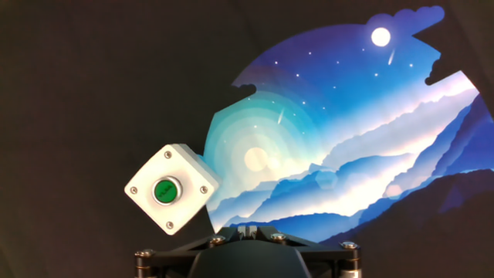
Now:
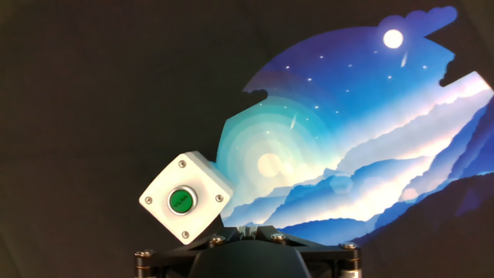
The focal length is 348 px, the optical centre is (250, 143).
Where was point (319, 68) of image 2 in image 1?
[307, 64]
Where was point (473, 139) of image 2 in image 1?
[457, 137]
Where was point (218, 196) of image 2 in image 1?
[202, 187]
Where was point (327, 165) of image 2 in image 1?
[313, 160]
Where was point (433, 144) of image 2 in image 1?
[417, 142]
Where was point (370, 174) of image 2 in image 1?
[355, 169]
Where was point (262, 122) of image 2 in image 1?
[250, 116]
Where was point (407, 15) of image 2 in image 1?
[395, 13]
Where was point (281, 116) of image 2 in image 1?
[268, 111]
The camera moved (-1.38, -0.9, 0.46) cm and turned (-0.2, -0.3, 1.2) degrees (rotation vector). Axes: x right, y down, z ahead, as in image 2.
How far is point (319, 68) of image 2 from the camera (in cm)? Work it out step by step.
Same point in image 1: (307, 64)
Lens distortion: small
Without the rotation = (307, 64) rotated by (0.2, 0.3, -1.2) degrees = (307, 61)
Disparity in x = 307 - 319 = -12 px
Pixels from centre = 307 - 250 = 57 px
Depth = (focal length × move right - pixels from centre × move ahead) / disparity = (348 × (-1.38) - 57 × 0.46) / (-12) = (-480.24 - 26.22) / (-12) = -506.46 / (-12) = 42.2 cm
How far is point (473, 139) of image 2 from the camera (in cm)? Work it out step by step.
Same point in image 1: (457, 137)
Lens distortion: small
Without the rotation = (457, 137) rotated by (0.2, 0.3, -1.2) degrees = (459, 131)
Disparity in x = 459 - 473 = -14 px
Pixels from centre = 459 - 250 = 209 px
Depth = (focal length × move right - pixels from centre × move ahead) / disparity = (348 × (-1.38) - 209 × 0.46) / (-14) = (-480.24 - 96.14) / (-14) = -576.38 / (-14) = 41.2 cm
